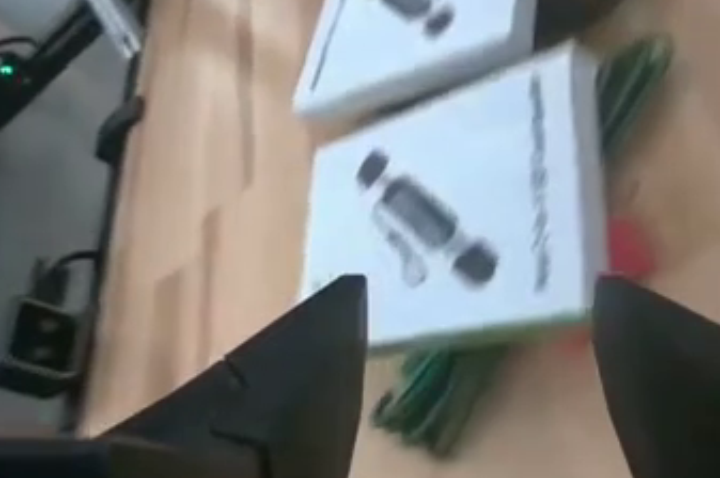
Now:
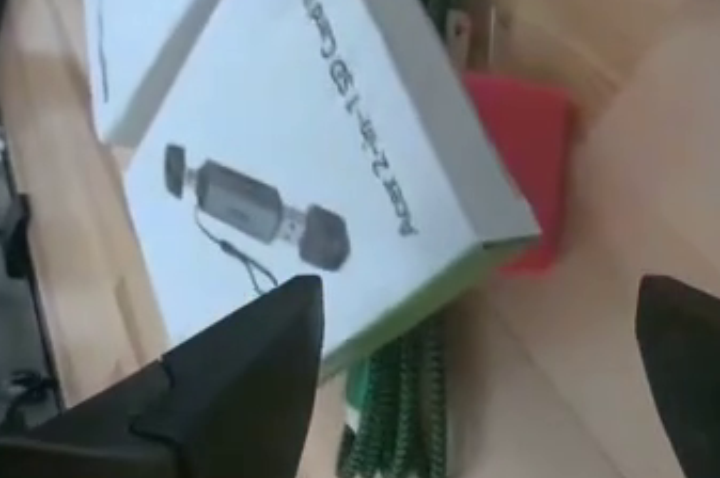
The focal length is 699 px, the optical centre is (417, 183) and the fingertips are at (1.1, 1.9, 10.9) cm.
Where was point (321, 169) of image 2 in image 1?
[499, 223]
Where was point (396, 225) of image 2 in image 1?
[533, 280]
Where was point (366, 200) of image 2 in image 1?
[520, 257]
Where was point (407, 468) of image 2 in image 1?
[422, 437]
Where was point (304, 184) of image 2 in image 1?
[478, 226]
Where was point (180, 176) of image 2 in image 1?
[375, 174]
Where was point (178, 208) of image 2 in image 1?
[362, 194]
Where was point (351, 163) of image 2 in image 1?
[520, 230]
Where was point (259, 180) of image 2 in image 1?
[446, 205]
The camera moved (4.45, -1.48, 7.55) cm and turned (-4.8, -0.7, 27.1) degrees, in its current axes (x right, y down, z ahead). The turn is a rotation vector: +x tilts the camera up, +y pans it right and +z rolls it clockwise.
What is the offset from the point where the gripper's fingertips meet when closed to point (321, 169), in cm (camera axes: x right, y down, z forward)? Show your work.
Same point in image 1: (499, 223)
Lens distortion: small
Corrected for the turn = (499, 223) rotated by (4.8, 0.7, -27.1) degrees = (503, 123)
Disparity in x = 503 − 321 = 182 px
Pixels from centre = 503 − 417 = 86 px
Depth = (focal length × move right − pixels from centre × move ahead) / disparity = (699 × 4.45 − 86 × 7.55) / 182 = (3110.55 − 649.3) / 182 = 2461.25 / 182 = 13.5 cm
Right of the camera = (x − centre x) × depth / focal length = (321 − 417) × 13.5 / 699 = -1.9 cm
Down from the camera = (y − centre y) × depth / focal length = (169 − 183) × 13.5 / 699 = -0.3 cm
From the fingertips = (right, down, depth) − fingertips = (-1.9, -0.3, 13.5) − (1.1, 1.9, 10.9) = (-3.0, -2.2, 2.6) cm
Between the fingers? no
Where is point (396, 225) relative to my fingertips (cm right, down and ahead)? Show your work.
Same point in image 1: (533, 280)
Lens distortion: small
Corrected for the turn = (533, 280) rotated by (4.8, 0.7, -27.1) degrees = (559, 158)
Disparity in x = 559 − 396 = 163 px
Pixels from centre = 559 − 417 = 142 px
Depth = (focal length × move right − pixels from centre × move ahead) / disparity = (699 × 4.45 − 142 × 7.55) / 163 = (3110.55 − 1072.1) / 163 = 2038.45 / 163 = 12.5 cm
Right of the camera = (x − centre x) × depth / focal length = (396 − 417) × 12.5 / 699 = -0.4 cm
Down from the camera = (y − centre y) × depth / focal length = (225 − 183) × 12.5 / 699 = 0.8 cm
From the fingertips = (right, down, depth) − fingertips = (-0.4, 0.8, 12.5) − (1.1, 1.9, 10.9) = (-1.5, -1.1, 1.6) cm
Between the fingers? no
